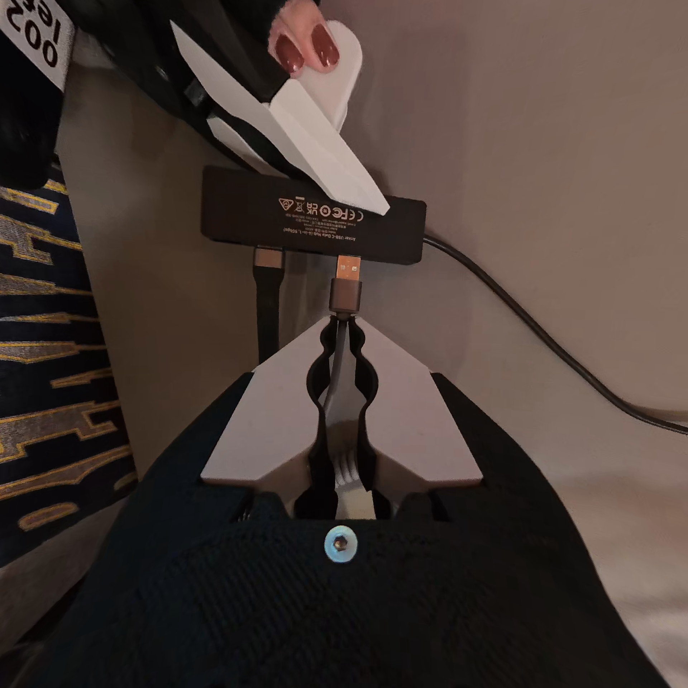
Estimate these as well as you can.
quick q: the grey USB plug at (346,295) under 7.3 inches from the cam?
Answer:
Yes
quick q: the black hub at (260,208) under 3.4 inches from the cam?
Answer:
No
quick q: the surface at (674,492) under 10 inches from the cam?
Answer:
Yes
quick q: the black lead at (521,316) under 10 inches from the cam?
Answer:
Yes
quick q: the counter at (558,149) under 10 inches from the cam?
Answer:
Yes
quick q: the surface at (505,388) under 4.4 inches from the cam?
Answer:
No
